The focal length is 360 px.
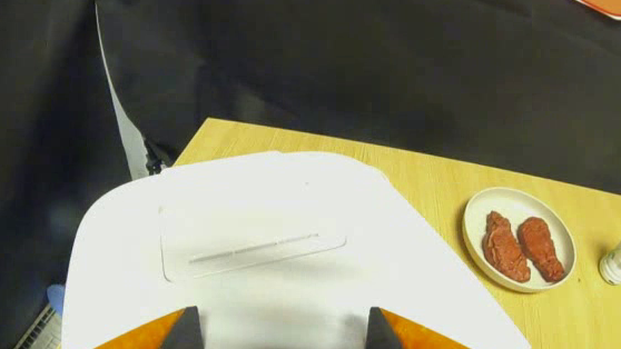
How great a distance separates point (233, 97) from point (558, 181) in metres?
0.731

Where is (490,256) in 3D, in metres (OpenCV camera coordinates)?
(0.236, 0.120, 0.411)

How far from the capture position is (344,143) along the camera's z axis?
611 mm

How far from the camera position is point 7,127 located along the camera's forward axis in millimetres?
462

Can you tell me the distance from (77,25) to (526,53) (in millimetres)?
854

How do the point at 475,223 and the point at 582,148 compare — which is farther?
the point at 582,148

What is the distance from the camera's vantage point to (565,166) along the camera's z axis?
23.91 inches

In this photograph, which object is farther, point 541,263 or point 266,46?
point 266,46

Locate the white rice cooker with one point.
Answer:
[260,262]

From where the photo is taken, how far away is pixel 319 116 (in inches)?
27.07

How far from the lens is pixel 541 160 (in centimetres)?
61.8

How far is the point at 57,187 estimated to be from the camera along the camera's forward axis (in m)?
0.637

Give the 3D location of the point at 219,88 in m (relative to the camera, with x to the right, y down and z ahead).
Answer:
(-0.188, -0.205, 0.707)

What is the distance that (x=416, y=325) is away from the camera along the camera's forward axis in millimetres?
132

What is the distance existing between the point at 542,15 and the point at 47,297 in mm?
1207

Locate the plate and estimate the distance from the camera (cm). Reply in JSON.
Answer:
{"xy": [519, 238], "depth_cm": 44.1}

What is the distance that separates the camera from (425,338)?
120 mm

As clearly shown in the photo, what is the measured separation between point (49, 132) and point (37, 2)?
306 mm

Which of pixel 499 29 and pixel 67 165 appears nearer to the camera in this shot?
pixel 499 29
